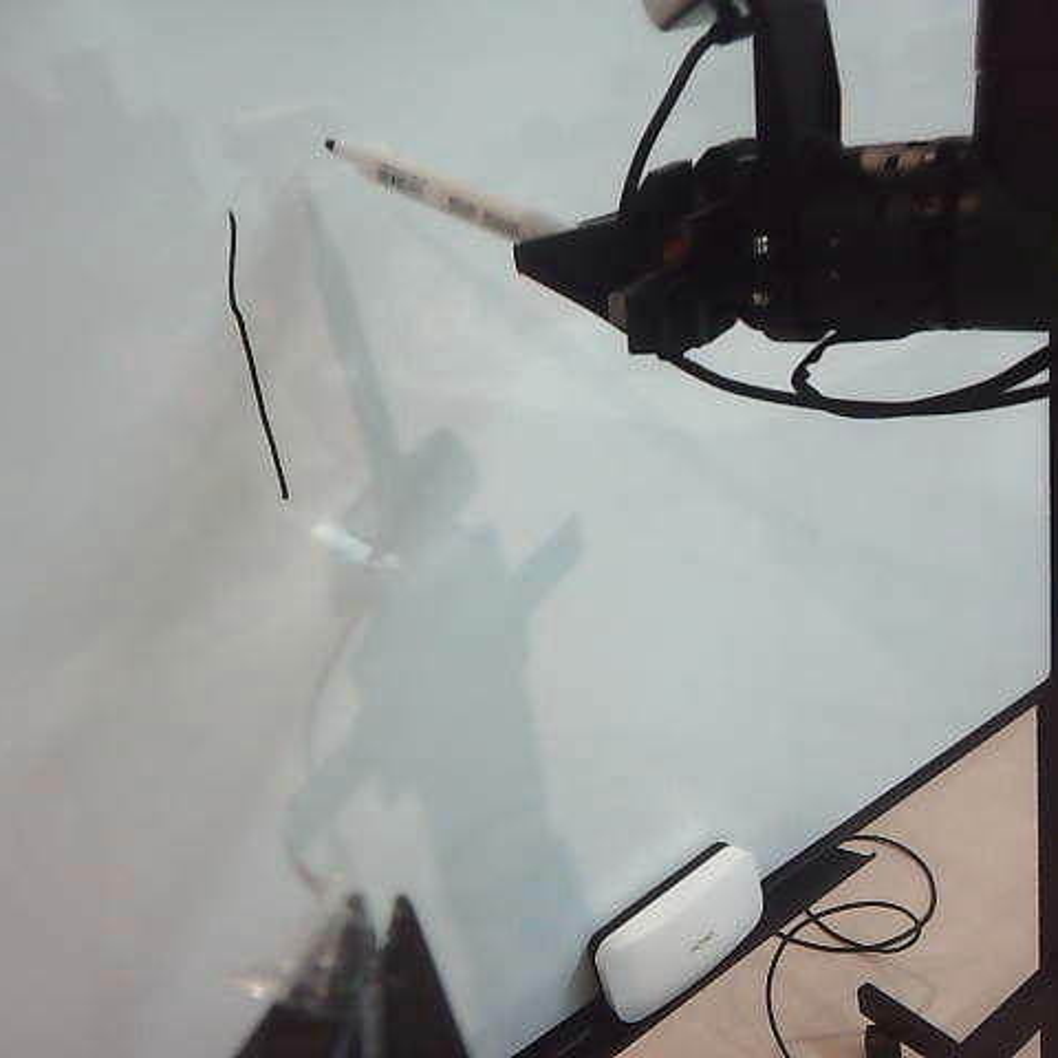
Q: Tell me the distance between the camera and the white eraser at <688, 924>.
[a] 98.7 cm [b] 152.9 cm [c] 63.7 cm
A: [c]
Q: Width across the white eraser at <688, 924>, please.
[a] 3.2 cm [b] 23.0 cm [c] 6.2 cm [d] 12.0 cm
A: [c]
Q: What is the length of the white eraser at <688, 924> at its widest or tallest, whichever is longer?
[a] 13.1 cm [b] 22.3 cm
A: [a]
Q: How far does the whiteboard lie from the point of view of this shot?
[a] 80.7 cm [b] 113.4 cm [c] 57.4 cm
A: [c]
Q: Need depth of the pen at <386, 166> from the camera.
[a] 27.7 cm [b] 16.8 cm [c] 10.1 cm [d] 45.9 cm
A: [d]
